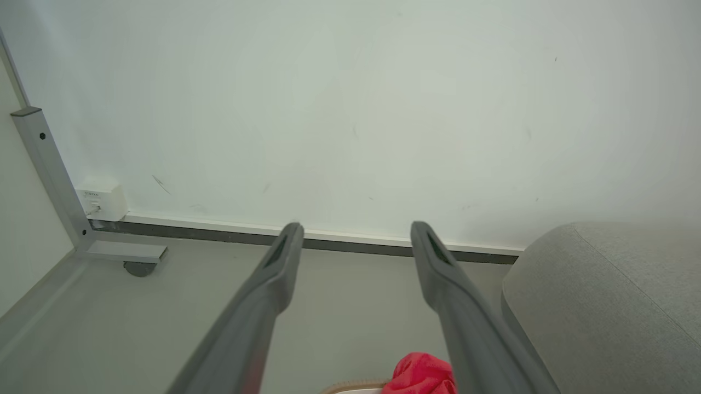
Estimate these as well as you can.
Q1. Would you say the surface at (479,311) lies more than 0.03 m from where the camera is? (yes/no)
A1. Yes.

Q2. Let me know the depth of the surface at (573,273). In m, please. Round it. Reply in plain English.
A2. That's 0.47 m.

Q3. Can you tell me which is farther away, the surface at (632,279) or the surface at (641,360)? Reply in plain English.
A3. The surface at (632,279) is further away.

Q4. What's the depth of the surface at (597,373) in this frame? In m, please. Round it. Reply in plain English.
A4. About 0.40 m from the camera.

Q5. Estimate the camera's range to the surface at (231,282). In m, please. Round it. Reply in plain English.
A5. 0.67 m or so.

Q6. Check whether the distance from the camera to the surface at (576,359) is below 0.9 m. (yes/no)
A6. Yes.

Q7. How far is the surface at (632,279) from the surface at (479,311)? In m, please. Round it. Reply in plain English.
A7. roughly 0.54 m

